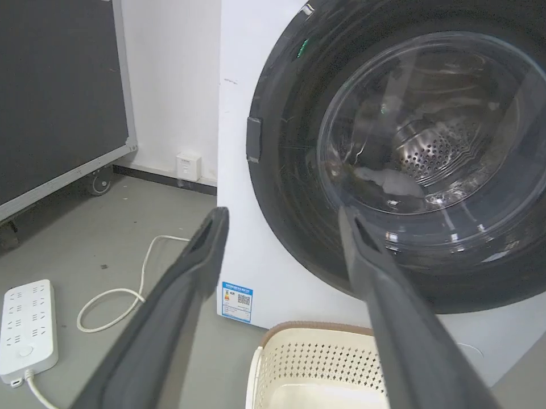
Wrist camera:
In the real scene, the white power strip at (29,348) and the caster at (97,182) are separated by 68.3 cm, point to point.
The white power strip at (29,348) lies at roughly 52.4 cm from the camera.
A grasp on the white power strip at (29,348) requires a jaw opening of about 10.7 cm.
